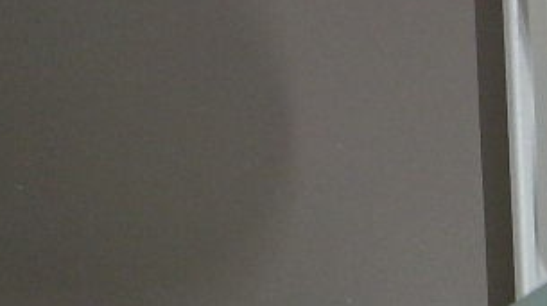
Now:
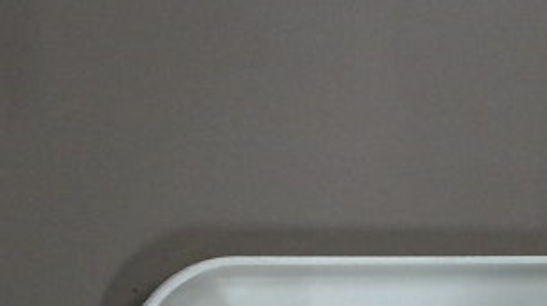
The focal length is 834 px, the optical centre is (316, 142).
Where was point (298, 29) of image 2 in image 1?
out of view
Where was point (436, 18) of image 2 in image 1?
out of view
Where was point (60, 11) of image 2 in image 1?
out of view
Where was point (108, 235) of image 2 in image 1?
out of view
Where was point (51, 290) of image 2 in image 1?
out of view
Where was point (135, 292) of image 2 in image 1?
out of view
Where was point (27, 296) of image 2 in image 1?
out of view
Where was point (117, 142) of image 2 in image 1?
out of view
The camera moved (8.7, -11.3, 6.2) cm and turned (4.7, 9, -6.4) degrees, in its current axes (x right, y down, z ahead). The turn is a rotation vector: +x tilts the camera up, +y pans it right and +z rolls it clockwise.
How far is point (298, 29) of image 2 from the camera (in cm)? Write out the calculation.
Same point in image 1: out of view, so can't triangulate
Estimated depth ≈ 29.7 cm
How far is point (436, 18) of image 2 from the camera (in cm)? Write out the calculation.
Same point in image 1: out of view, so can't triangulate
Estimated depth ≈ 32.1 cm
